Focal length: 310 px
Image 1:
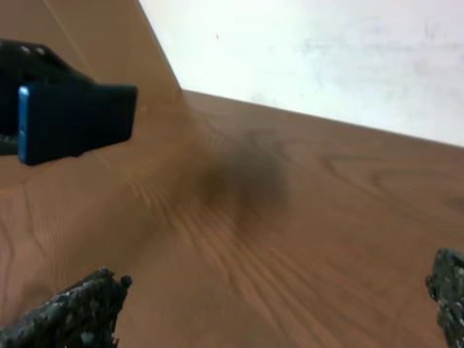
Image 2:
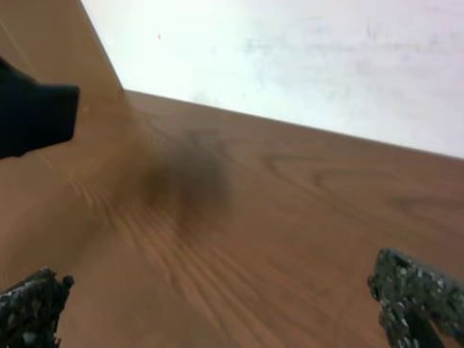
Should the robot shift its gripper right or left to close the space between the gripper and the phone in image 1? Left
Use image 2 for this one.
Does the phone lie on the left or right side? Left
